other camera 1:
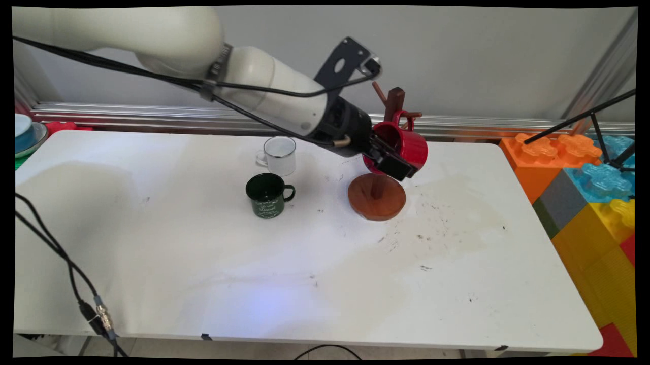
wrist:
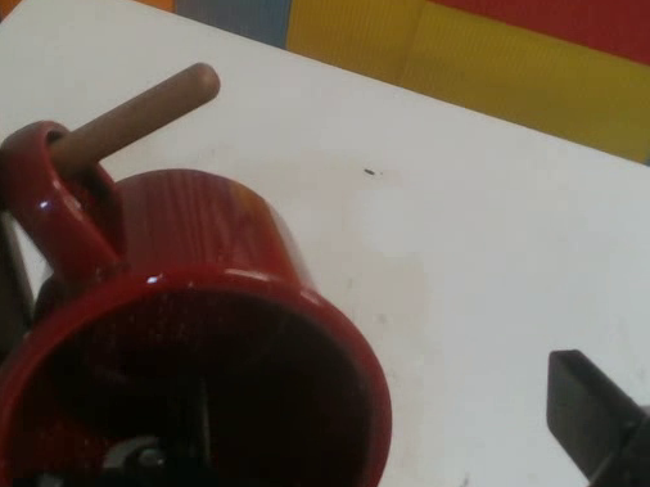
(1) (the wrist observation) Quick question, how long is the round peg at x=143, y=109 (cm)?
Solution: 4.5 cm.
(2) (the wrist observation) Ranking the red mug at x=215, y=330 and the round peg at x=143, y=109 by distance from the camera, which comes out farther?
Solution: The red mug.
